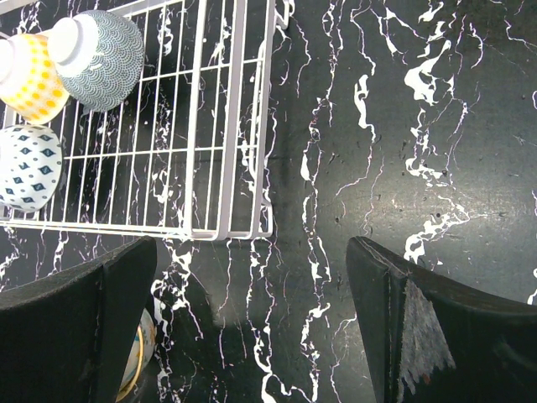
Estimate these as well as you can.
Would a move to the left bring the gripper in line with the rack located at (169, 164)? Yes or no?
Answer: yes
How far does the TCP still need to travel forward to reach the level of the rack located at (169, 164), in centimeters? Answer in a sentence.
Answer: The rack located at (169, 164) lies ahead of the gripper tips, along the gripper axis, by 21.1 centimeters.
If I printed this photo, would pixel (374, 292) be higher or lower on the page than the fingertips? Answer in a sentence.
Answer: In the photo, pixel (374, 292) appears lower than the fingertips.
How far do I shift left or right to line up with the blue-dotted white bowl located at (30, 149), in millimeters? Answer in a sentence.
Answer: The side offset from the fingertips to the blue-dotted white bowl located at (30, 149) works out to 272 millimeters left.
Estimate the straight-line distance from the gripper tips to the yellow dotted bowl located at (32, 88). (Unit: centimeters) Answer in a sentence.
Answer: The gap from the gripper tips to the yellow dotted bowl located at (32, 88) is around 40.3 centimeters.
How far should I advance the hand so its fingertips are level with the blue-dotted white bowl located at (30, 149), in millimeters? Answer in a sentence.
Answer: Projected onto the approach axis, the distance from the fingertips to the blue-dotted white bowl located at (30, 149) comes to 221 millimeters.
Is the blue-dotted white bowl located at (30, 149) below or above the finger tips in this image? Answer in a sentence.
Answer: The blue-dotted white bowl located at (30, 149) appears above the finger tips in the image.
